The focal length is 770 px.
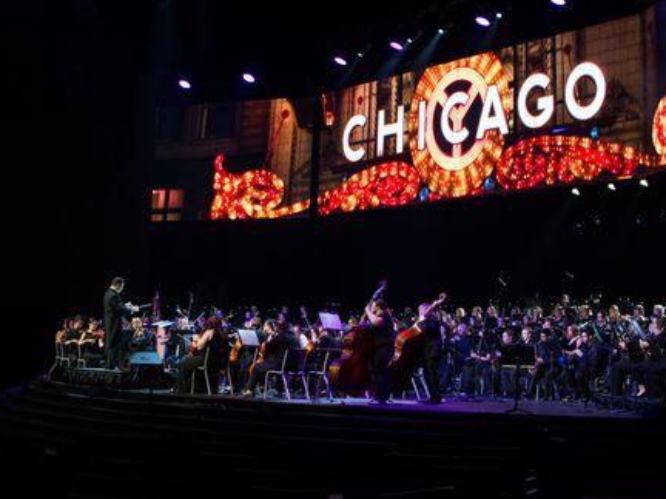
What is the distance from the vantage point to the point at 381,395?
33.4 ft

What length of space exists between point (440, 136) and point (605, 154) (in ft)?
12.3

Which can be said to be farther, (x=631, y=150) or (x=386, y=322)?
(x=631, y=150)

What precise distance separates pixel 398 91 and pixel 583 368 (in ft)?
23.9

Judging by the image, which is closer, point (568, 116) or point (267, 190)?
point (568, 116)

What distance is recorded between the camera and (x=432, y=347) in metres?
10.6

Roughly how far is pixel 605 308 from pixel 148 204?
1044cm

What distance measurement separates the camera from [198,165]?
62.2ft

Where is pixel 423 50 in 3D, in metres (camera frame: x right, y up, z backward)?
(1.94, 4.31, -16.50)

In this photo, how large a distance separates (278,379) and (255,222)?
238 inches

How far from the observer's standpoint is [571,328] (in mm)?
12329

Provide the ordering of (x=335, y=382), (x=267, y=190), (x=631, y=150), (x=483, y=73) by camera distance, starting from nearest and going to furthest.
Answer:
1. (x=335, y=382)
2. (x=631, y=150)
3. (x=483, y=73)
4. (x=267, y=190)

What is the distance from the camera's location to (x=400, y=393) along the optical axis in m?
11.1

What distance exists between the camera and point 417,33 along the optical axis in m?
16.4

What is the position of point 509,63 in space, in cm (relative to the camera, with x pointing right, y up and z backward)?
(329, 347, -1419)

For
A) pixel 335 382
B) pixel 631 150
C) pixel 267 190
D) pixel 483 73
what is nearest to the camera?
pixel 335 382

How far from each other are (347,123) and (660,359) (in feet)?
31.2

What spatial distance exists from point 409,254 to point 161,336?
7.14 metres

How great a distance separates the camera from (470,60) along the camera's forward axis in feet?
48.9

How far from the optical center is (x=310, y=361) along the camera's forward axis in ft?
41.1

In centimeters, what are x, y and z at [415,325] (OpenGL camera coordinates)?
(110, -102, -1024)

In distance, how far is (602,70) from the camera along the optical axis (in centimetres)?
1261

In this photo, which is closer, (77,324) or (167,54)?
(77,324)
